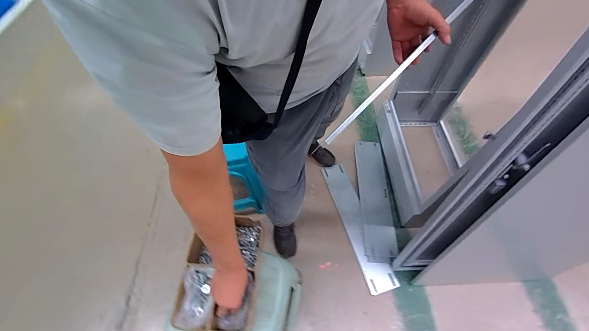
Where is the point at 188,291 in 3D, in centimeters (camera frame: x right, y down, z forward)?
(-25.3, 30.1, 61.3)

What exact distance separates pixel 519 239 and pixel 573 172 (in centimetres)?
41.1

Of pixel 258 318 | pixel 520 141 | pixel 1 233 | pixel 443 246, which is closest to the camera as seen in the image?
pixel 520 141

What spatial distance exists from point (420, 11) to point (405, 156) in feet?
2.825

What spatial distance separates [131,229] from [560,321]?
2.026 meters

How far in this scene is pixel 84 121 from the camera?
159.5 cm

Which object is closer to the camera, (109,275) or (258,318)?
(258,318)

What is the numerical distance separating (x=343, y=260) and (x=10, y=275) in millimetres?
1619

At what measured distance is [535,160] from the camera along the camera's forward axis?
0.553 meters

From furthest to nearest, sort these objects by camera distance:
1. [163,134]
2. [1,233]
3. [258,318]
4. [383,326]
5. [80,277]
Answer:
[80,277] → [1,233] → [383,326] → [258,318] → [163,134]

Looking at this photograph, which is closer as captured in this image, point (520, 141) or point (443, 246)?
point (520, 141)

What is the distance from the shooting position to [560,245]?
1.016 m

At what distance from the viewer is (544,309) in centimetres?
110.4

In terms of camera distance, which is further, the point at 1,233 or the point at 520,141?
the point at 1,233

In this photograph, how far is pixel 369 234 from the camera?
4.064 ft

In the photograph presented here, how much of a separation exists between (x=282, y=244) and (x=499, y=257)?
929 millimetres

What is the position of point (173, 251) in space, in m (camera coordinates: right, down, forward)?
(-0.574, 0.407, 1.220)

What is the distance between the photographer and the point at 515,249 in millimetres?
1074

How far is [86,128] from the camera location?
5.271 feet

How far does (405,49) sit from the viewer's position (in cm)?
62.3

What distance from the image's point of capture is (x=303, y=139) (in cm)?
63.8

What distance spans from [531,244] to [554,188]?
1.088ft

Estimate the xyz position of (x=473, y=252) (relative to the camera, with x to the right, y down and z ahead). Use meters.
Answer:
(0.786, 0.384, 1.133)
